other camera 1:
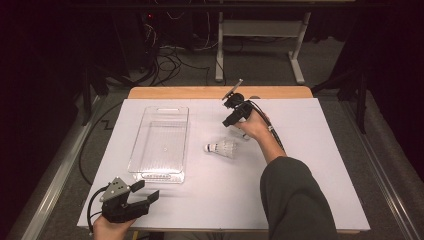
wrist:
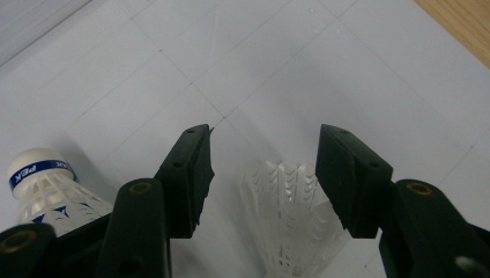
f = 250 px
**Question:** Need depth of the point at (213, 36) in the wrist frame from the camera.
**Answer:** around 163 millimeters

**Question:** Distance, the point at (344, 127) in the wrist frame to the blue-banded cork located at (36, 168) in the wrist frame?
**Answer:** around 170 millimeters

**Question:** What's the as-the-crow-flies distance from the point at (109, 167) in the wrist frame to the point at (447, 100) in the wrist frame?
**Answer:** around 217 millimeters

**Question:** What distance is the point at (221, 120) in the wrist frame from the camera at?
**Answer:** around 155 millimeters

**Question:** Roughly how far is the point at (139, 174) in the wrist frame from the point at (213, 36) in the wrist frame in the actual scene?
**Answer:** around 98 millimeters

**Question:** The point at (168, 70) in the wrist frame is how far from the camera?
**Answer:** around 158 millimeters

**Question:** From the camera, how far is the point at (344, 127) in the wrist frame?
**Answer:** around 157 millimeters

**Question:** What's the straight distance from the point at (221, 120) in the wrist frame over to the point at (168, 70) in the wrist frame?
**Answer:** around 47 millimeters

